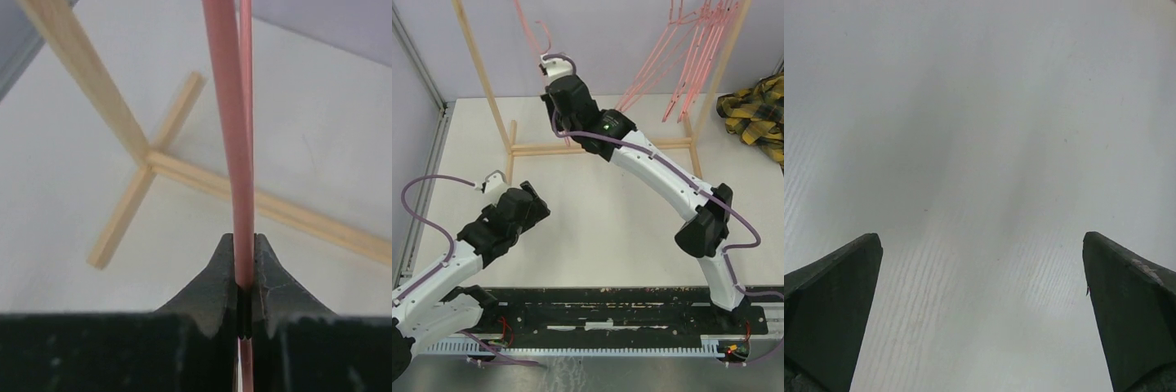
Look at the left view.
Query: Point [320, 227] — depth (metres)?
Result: 0.432 metres
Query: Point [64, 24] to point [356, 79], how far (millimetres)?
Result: 383 millimetres
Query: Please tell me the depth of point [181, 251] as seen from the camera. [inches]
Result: 18.2 inches
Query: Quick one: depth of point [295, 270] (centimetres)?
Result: 43.7 centimetres
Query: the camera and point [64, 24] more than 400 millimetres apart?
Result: No
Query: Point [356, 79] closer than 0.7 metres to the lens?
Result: Yes
